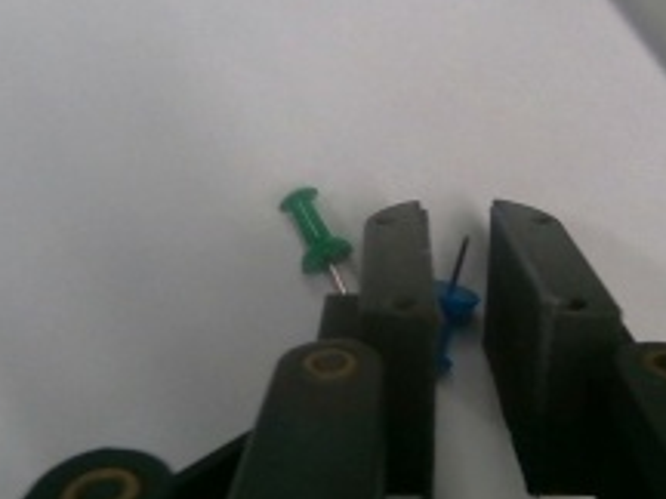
How far away does point (26, 63) sit from the point where this was shot? (in centimetres) Digits only.

13

Point to the green push pin.

(312, 232)

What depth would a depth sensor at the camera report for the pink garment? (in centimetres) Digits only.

Pink garment not found.

